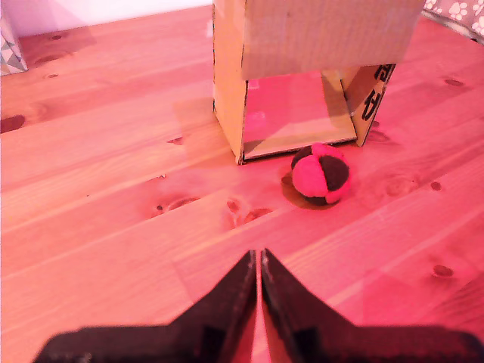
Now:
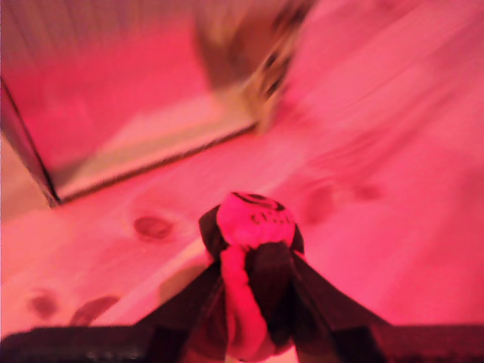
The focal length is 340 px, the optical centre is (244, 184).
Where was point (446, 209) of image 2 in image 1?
out of view
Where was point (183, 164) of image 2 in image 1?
hidden
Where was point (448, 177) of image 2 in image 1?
out of view
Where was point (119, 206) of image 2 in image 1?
[271, 167]
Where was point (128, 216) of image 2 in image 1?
[277, 173]
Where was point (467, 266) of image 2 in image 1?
out of view
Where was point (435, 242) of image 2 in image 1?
out of view
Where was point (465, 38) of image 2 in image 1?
out of view
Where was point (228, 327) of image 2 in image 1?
on the gripper
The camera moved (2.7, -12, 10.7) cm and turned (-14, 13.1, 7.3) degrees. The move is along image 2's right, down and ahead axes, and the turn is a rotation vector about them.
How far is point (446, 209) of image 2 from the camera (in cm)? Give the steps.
Match in image 1: out of view, so can't triangulate
Depth: about 28.4 cm
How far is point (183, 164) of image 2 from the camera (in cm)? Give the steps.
Match in image 1: hidden, so can't triangulate
Depth: about 26.4 cm
